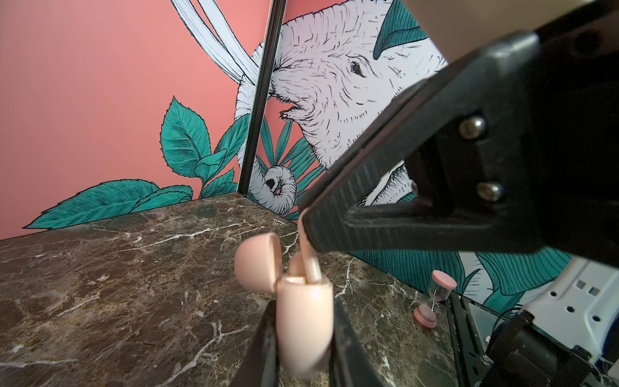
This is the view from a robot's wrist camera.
Of the pair pixel (x=482, y=19) and pixel (x=323, y=149), the one farther out is pixel (x=323, y=149).
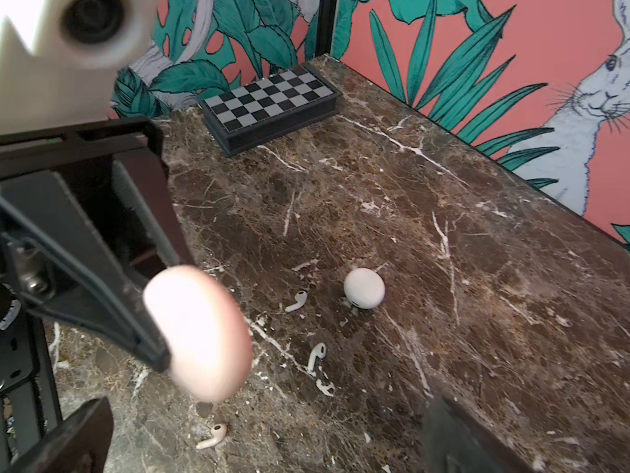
Of the pair pixel (x=290, y=141) and pixel (x=209, y=212), the one farther out is pixel (x=290, y=141).
